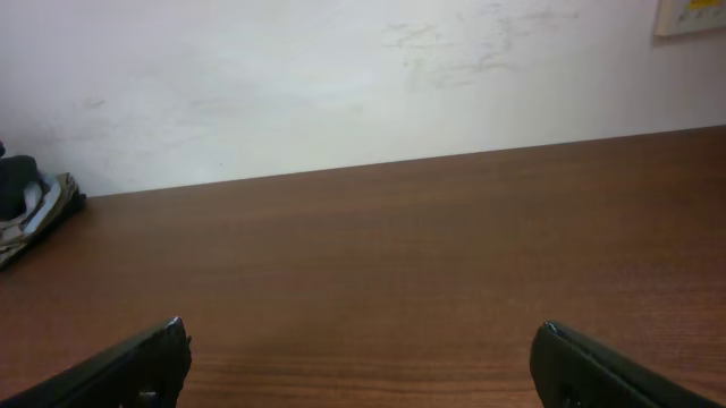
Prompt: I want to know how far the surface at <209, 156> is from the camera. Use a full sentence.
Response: The distance between the lens and the surface at <209, 156> is 26.0 in.

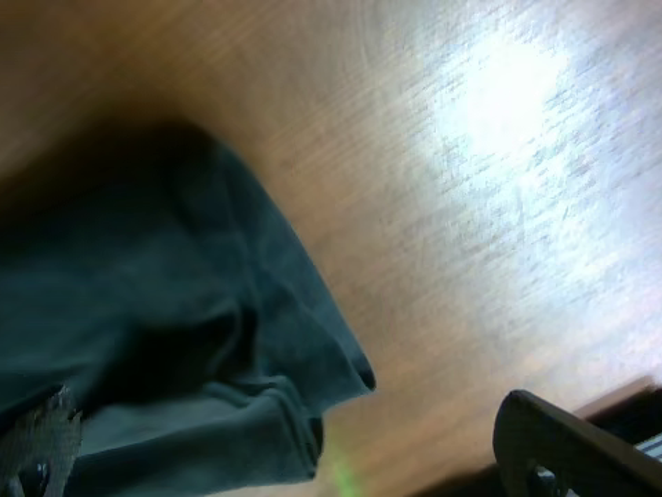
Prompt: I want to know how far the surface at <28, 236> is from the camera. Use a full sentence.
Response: The distance between the lens and the surface at <28, 236> is 4.3 in.

